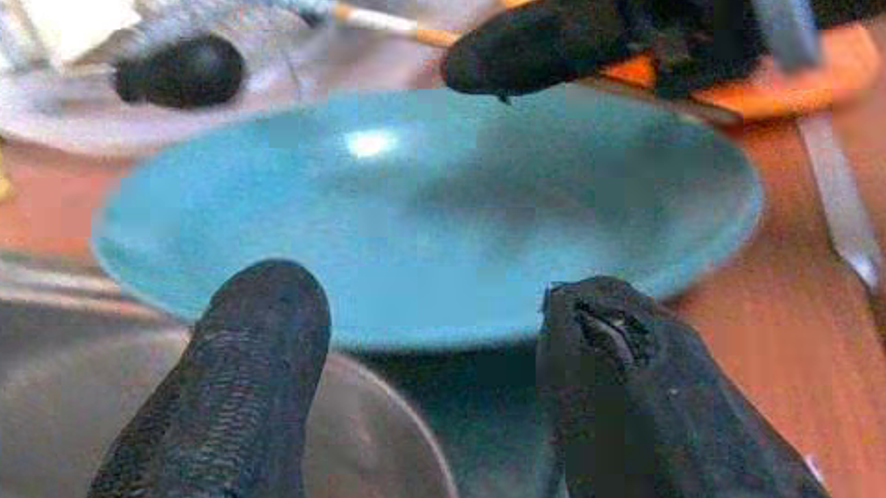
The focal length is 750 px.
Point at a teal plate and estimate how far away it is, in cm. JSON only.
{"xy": [434, 208], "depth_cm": 31.3}
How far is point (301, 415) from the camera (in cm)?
7.7
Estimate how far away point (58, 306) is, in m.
0.31
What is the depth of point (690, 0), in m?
0.22
